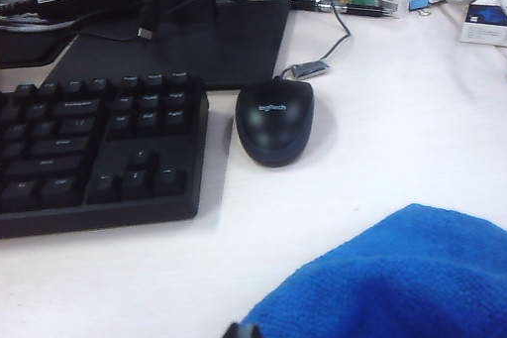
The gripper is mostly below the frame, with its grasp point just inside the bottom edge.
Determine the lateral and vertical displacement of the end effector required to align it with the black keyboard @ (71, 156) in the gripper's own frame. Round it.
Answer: Left: 14cm, down: 7cm.
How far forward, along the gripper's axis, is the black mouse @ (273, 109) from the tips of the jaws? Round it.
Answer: About 24cm.
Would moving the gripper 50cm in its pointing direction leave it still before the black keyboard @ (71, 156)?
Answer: No.
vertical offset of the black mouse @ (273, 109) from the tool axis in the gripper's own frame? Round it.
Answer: Down: 5cm.
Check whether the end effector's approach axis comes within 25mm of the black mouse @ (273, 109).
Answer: No.
